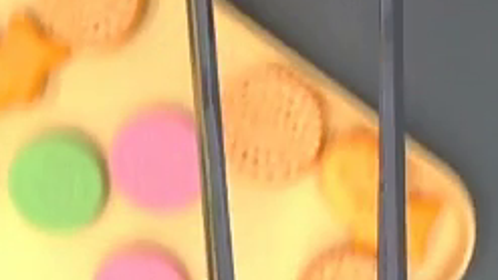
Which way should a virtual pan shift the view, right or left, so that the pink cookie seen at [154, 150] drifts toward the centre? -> Left.
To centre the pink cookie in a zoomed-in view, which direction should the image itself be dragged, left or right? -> Right.
